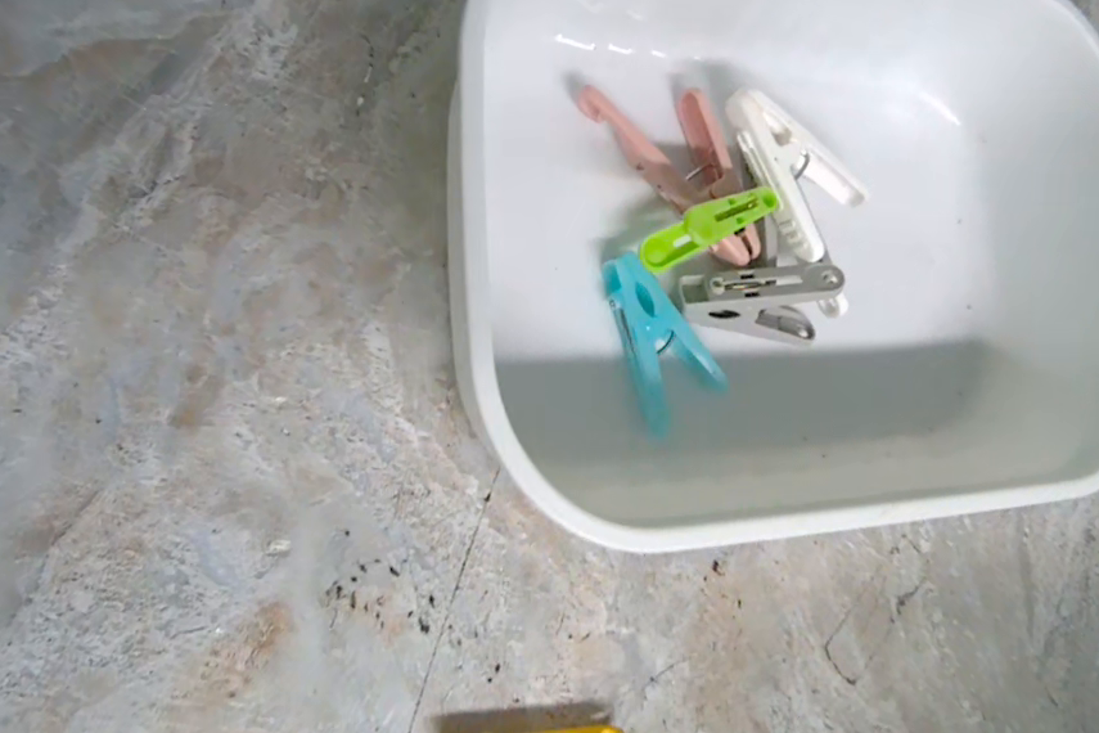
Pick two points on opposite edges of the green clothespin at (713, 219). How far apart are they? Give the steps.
Real span ≈ 5.0 cm
Edges: (639, 259), (770, 190)
Span in pixels = √((770 - 639)² + (259 - 190)²) = 148 px
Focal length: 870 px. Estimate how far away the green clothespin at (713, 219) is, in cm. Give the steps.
Distance from the camera = focal length × real span / span in pixels = 870 × 5.0 / 148 = 29.4 cm
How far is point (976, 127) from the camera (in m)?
0.359
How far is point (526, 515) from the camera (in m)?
0.272
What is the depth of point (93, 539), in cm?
22.5
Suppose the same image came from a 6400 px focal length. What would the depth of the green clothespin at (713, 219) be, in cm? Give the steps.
Distance from the camera = focal length × real span / span in pixels = 6400 × 5.0 / 148 = 216.2 cm
